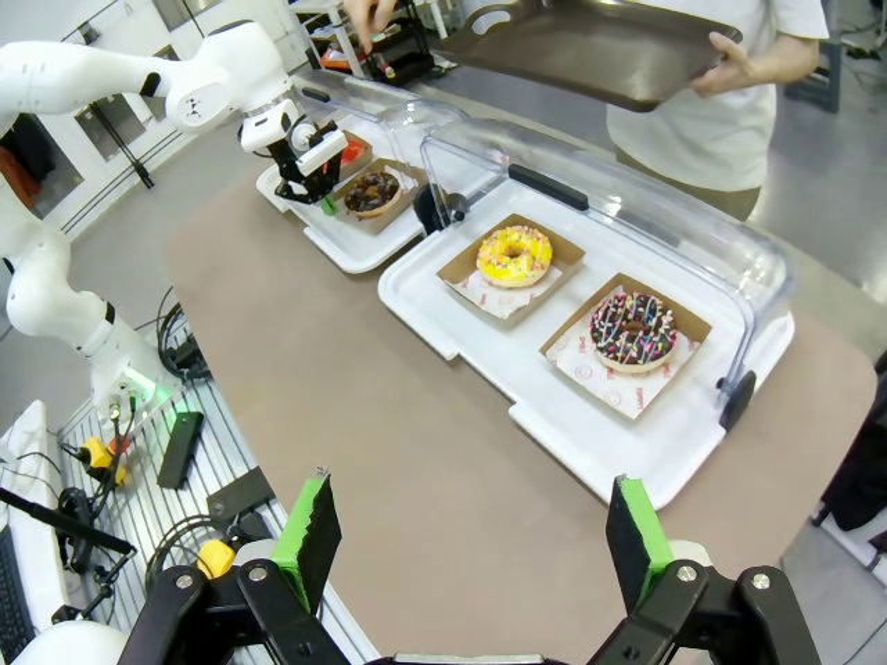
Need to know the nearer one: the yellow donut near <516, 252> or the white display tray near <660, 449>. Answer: white display tray
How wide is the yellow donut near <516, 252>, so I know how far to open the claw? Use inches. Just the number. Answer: 3.5
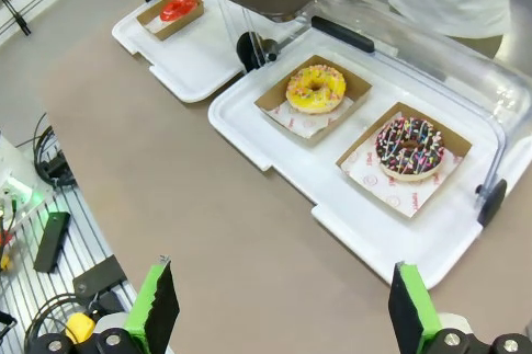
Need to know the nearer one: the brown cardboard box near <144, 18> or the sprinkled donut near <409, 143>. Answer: sprinkled donut
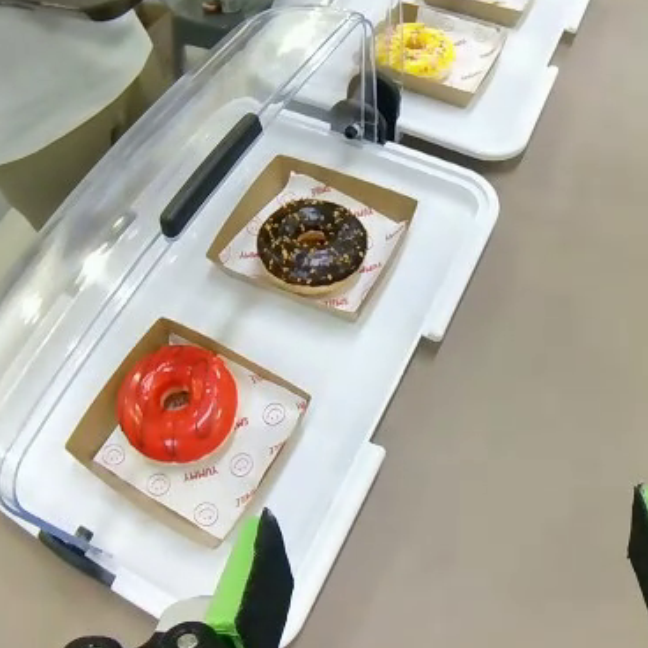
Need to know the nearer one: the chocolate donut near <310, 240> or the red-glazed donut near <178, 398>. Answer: red-glazed donut
